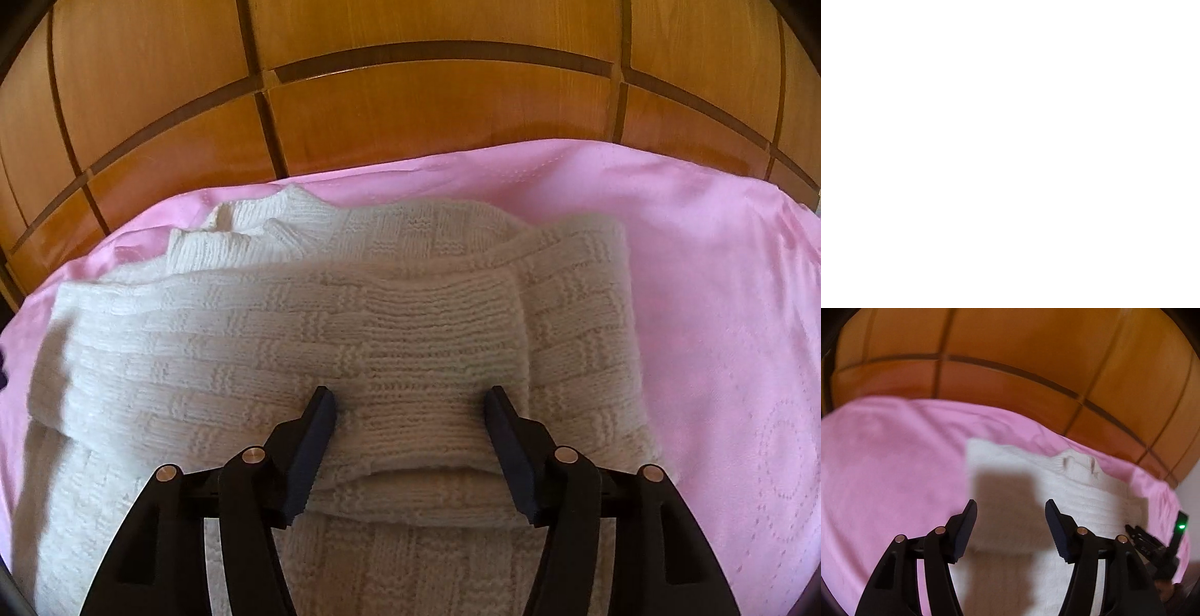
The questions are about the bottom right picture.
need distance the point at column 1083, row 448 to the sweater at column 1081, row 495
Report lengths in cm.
~20.9 cm
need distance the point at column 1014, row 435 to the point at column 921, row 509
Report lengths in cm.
~24.3 cm
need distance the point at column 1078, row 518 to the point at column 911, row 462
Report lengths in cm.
~28.5 cm
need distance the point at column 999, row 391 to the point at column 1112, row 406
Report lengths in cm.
~31.6 cm
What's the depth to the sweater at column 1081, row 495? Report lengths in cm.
~23.8 cm
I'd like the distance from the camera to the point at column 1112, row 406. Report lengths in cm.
~30.6 cm
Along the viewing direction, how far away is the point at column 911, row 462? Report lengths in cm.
~19.5 cm
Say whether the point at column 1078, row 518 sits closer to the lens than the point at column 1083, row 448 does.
yep
